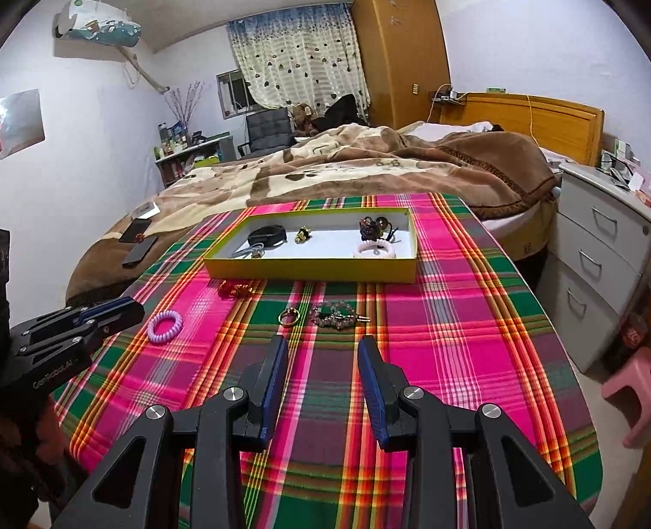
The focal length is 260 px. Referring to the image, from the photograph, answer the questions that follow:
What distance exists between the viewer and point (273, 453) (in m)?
0.15

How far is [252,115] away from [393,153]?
6.096ft

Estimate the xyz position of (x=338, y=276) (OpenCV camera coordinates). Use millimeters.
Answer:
(15, 14, 304)

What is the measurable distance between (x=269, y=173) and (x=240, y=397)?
3.690 feet

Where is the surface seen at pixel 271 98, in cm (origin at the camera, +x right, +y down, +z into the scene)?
(-53.9, -171.4, 228.9)

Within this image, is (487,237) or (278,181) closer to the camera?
(487,237)

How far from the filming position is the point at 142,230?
2.548 feet

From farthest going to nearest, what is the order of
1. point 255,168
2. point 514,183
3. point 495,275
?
point 255,168, point 514,183, point 495,275

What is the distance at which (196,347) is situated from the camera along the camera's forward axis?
247 millimetres

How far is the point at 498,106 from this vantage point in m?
1.12

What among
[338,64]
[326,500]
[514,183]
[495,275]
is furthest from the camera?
[338,64]

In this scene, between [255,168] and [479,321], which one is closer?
[479,321]

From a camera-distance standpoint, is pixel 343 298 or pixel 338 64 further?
pixel 338 64

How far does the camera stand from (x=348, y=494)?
11.7cm

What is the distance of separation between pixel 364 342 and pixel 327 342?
13.0 centimetres

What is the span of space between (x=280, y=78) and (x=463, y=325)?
287.3 cm

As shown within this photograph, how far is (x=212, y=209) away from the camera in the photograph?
2.723 feet

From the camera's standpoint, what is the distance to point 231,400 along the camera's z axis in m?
0.07

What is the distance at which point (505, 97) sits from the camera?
1036 mm

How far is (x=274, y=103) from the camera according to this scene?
7.594 feet

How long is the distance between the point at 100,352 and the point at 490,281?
1.670 feet

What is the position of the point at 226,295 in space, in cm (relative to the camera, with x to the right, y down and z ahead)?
(-12.6, 3.9, 31.9)

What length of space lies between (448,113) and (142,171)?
269.0 centimetres
